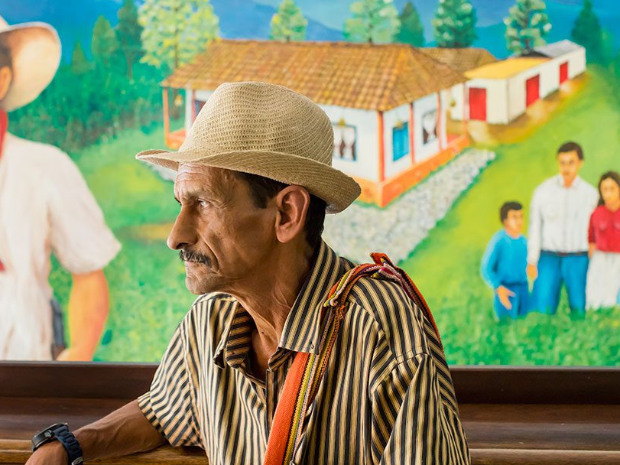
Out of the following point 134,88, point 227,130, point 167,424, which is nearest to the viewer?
point 227,130

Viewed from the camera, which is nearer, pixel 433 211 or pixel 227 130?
pixel 227 130

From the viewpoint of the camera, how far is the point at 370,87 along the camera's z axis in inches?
78.8

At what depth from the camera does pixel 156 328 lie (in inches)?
81.3

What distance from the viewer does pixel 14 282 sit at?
2.06 m

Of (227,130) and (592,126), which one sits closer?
(227,130)

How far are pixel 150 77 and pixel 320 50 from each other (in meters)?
0.37

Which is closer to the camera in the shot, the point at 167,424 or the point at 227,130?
the point at 227,130

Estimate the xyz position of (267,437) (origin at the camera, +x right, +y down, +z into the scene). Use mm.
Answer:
(-67, 323, 1499)

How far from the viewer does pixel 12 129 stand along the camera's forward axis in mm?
2055

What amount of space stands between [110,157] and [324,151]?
72 cm

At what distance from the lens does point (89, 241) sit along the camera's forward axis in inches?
81.1

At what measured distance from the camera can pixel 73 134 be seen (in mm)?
2054

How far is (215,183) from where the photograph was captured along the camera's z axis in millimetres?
1440

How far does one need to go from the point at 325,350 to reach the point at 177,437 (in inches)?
17.3

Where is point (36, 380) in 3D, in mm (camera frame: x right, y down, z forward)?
(-602, 325, 2055)

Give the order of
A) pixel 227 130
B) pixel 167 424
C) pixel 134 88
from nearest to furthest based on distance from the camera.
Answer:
1. pixel 227 130
2. pixel 167 424
3. pixel 134 88

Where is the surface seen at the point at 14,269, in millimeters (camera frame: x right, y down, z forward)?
(-650, 81, 2059)

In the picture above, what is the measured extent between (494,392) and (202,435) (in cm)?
65

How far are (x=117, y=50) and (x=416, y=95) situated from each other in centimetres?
64

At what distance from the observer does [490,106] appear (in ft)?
6.50

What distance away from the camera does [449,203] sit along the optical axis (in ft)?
6.53

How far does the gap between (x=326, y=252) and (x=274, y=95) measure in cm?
27
